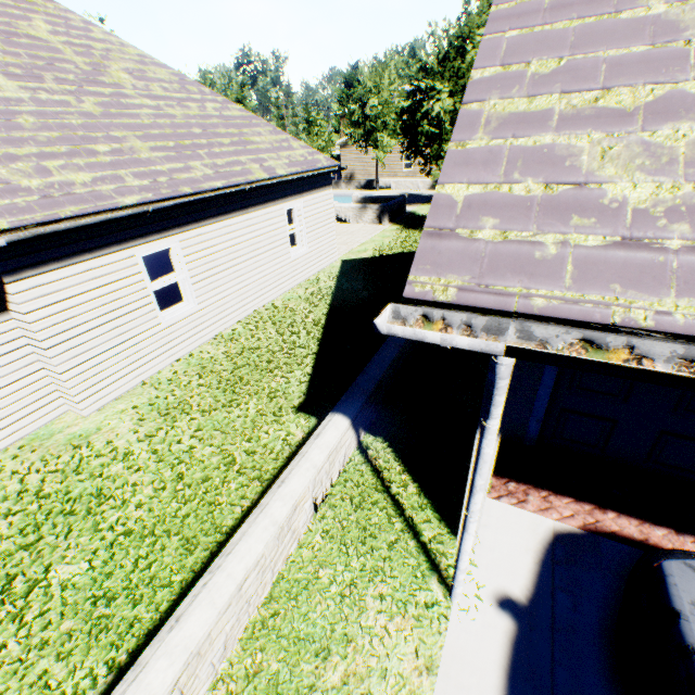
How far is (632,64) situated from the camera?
2094 millimetres

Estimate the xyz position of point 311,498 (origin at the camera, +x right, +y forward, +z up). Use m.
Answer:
(-0.46, 4.41, -1.92)

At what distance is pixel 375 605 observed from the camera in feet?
12.2

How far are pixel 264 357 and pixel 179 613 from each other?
17.7ft

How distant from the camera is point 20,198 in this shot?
529cm

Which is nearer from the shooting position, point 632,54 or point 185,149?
point 632,54

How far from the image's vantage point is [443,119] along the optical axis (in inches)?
539

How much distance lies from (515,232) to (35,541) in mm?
6410

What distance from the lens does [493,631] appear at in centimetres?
344

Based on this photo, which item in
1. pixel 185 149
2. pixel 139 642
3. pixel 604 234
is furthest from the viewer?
pixel 185 149

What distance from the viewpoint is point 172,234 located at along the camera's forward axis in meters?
7.50

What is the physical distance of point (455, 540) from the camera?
13.9 ft

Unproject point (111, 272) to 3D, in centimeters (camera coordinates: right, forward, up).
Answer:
(-444, 654, 142)

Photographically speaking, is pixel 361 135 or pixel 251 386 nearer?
pixel 251 386

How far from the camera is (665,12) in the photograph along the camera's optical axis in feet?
7.06

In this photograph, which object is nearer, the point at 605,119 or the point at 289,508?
the point at 605,119

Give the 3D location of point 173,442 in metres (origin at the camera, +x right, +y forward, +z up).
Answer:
(-2.98, 5.94, -1.62)

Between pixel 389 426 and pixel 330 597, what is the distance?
2.70 m

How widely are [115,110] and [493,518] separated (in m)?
10.6

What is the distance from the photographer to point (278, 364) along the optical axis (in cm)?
777

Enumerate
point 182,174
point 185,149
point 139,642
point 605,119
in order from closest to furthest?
point 605,119 → point 139,642 → point 182,174 → point 185,149

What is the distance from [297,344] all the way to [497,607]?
6310mm

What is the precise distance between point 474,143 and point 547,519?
4.43 m
